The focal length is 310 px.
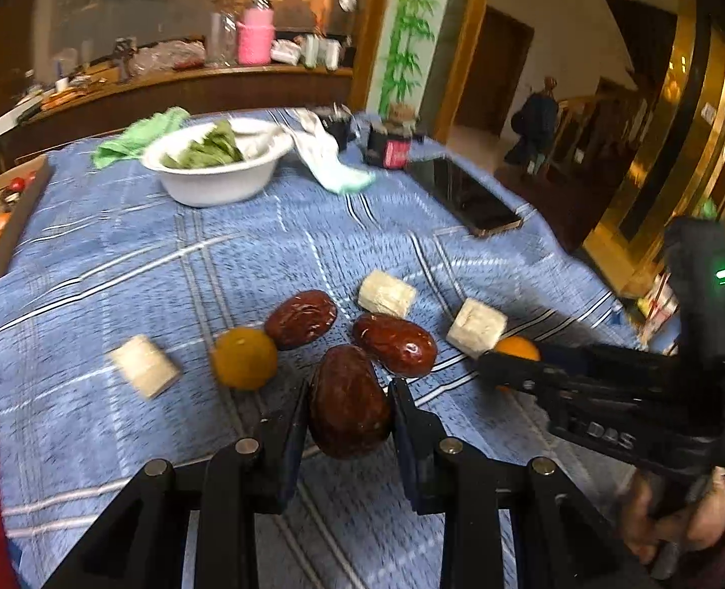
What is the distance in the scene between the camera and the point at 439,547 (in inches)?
4.26

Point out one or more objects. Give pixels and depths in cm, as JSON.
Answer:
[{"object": "small round orange citrus fruit", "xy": [243, 358], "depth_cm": 13.7}]

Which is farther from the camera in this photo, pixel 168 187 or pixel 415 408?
pixel 168 187

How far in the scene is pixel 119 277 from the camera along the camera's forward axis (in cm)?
17.2

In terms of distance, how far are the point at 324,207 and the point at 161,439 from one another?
0.23 meters

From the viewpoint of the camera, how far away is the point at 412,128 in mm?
359

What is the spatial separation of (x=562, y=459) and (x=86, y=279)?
358 millimetres

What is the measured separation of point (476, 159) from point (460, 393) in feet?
10.93

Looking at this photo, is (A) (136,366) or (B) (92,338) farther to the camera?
(B) (92,338)

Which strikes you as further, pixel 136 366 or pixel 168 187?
pixel 168 187

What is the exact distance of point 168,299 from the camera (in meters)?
0.18

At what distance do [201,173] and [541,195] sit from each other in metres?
2.77

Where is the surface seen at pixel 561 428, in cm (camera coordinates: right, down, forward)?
(8.1, 5.3, 9.8)

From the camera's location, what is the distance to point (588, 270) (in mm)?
279

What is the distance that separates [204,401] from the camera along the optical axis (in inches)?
5.51

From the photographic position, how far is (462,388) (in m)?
0.18

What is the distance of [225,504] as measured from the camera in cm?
5.1

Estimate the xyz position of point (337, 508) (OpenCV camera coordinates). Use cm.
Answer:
(-1.0, 9.8, 11.7)
